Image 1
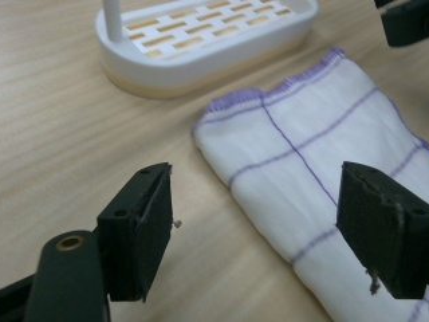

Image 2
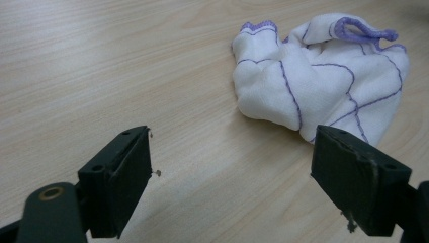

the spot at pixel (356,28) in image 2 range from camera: 16.4 cm
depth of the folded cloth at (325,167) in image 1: 15.5 cm
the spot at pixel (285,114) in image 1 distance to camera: 17.1 cm
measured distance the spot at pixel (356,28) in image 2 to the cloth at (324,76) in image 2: 5.8 cm
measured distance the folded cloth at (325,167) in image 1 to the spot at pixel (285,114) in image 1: 3.9 cm
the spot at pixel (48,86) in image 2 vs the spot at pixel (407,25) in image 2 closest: the spot at pixel (48,86) in image 2
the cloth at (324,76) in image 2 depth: 14.3 cm
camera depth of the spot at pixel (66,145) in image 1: 14.7 cm
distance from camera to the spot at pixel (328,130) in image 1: 16.9 cm
